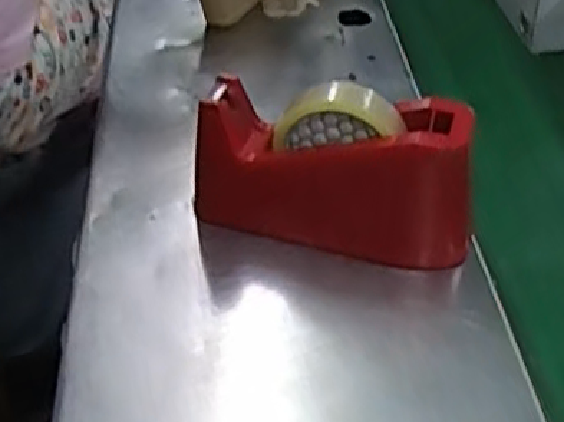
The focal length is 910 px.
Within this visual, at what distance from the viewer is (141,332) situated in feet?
2.037

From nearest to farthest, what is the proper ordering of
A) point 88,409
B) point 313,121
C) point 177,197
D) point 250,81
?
point 88,409
point 313,121
point 177,197
point 250,81

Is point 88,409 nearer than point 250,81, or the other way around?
point 88,409

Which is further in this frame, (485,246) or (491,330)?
(485,246)

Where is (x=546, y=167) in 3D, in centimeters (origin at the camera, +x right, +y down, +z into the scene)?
(23.6, -3.9, 79.8)

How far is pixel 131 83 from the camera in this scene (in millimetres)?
919

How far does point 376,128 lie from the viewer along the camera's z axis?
0.663 metres

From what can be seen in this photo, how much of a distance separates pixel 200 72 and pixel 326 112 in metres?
0.310

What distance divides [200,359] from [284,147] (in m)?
0.168

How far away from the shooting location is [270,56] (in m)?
0.954

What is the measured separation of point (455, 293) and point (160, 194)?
24.5cm

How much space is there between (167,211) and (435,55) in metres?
0.349

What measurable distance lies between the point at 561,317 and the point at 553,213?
0.117 meters

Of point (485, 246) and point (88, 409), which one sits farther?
point (485, 246)

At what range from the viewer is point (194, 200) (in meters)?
0.708

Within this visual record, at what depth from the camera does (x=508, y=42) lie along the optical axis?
940mm

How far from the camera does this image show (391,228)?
65.4 centimetres

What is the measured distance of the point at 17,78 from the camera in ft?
2.357

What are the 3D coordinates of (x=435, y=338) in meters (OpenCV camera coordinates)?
(0.102, 0.084, 0.603)

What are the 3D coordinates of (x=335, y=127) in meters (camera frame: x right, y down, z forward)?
(0.037, -0.059, 0.636)

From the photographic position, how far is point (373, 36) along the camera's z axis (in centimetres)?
95.2

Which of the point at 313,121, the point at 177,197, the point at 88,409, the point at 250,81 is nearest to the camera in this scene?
the point at 88,409

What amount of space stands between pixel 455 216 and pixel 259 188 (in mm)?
145
